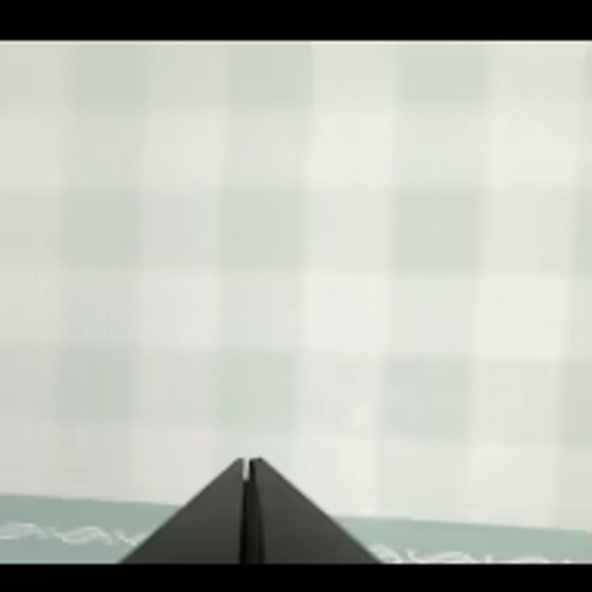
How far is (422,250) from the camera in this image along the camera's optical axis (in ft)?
1.100

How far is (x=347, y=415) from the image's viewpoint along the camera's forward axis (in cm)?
33.6

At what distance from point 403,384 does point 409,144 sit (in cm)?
11.0

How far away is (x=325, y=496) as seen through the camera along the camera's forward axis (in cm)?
33.8

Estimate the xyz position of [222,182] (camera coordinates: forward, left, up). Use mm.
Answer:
(340, 35, 54)

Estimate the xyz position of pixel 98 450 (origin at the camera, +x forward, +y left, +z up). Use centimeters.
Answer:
(34.4, 9.8, -7.6)

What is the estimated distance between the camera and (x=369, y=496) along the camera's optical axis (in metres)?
0.335

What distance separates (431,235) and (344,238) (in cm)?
4.0

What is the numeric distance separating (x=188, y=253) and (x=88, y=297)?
0.178 ft

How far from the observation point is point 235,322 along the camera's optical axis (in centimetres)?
34.0

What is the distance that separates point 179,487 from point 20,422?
0.285 feet

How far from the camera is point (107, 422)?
34.4 centimetres

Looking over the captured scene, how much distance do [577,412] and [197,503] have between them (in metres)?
0.230

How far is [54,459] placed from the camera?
34.5 cm

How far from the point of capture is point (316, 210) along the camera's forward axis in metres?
0.338

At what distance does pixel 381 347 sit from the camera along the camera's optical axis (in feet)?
1.099

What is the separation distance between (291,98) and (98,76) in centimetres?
9.4

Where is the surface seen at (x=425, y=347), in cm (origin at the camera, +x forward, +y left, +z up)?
(33.5, -6.0, -2.4)
